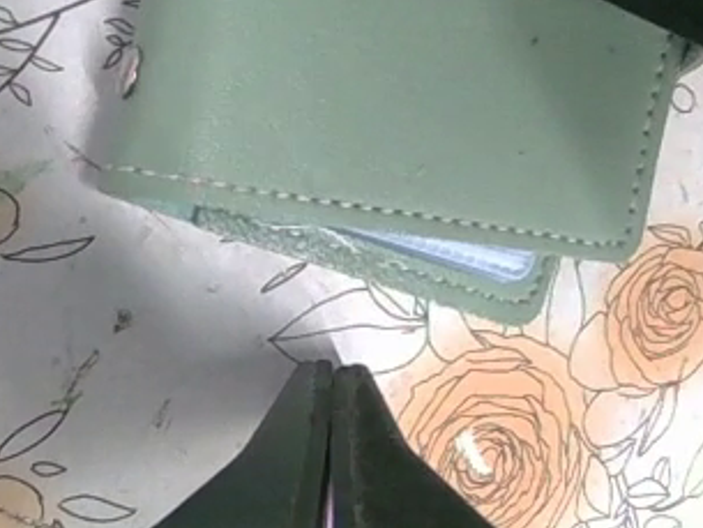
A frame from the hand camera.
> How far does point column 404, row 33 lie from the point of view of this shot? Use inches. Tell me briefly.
5.2 inches or so.
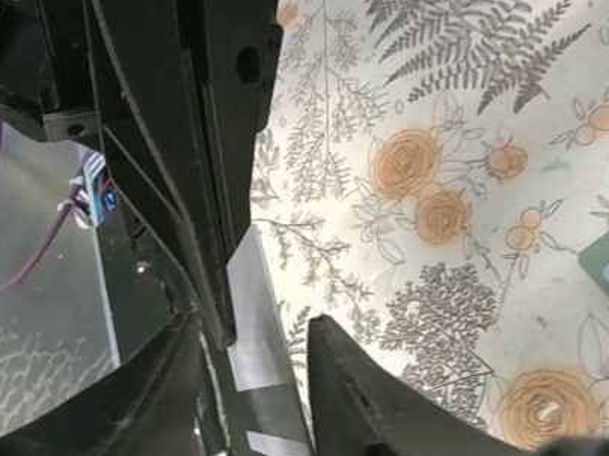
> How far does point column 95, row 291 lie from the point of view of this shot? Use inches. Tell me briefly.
19.8 inches or so.
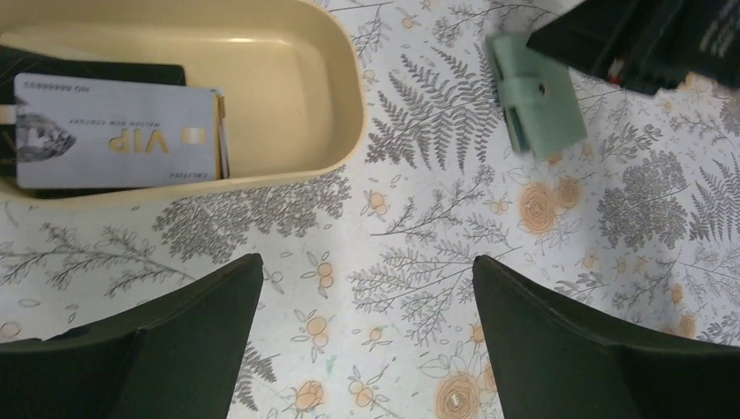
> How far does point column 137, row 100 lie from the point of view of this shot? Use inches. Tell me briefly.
7.7 inches or so.
